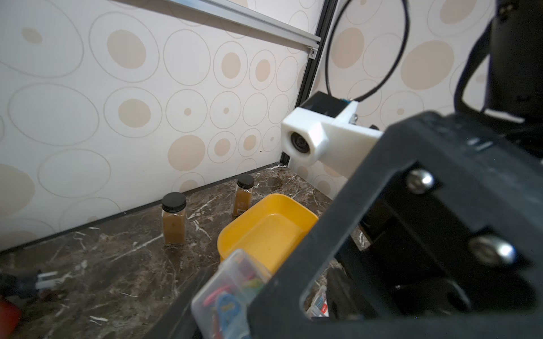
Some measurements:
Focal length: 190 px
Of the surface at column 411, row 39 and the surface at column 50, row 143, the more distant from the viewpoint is the surface at column 411, row 39.
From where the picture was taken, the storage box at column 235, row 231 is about 42 centimetres away.
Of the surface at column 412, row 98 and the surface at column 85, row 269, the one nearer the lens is the surface at column 85, row 269.
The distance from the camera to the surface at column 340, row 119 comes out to 13 centimetres.
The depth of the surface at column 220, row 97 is 52 centimetres.
